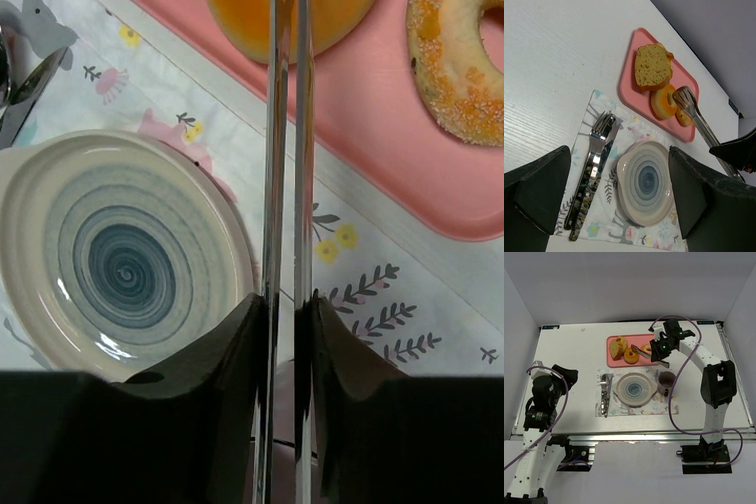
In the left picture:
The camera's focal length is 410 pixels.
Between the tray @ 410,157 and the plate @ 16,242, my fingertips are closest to the tray.
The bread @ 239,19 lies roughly 13 centimetres from the fingertips.
